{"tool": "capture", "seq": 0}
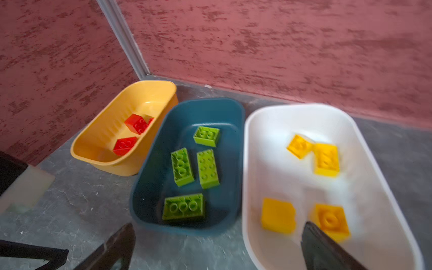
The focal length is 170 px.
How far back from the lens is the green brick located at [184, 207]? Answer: 10.8 inches
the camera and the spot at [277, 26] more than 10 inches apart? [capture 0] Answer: Yep
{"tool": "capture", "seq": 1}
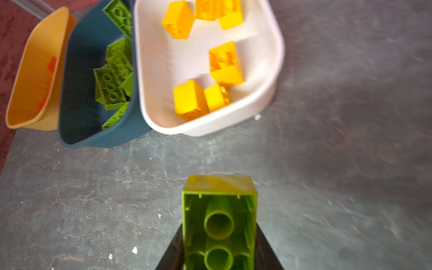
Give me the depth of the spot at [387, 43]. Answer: 6.9 inches
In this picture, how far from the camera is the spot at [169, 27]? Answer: 10.9 inches
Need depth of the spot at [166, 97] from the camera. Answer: 9.5 inches
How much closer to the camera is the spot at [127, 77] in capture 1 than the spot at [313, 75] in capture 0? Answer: 4.1 inches
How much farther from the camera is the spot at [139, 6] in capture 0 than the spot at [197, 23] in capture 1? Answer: 7.8 inches
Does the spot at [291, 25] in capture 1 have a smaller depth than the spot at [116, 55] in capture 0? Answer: Yep
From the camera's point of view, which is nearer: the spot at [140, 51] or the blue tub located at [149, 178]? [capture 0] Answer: The blue tub located at [149, 178]
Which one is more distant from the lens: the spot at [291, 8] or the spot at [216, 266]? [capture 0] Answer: The spot at [291, 8]
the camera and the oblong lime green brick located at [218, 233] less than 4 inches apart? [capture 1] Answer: Yep
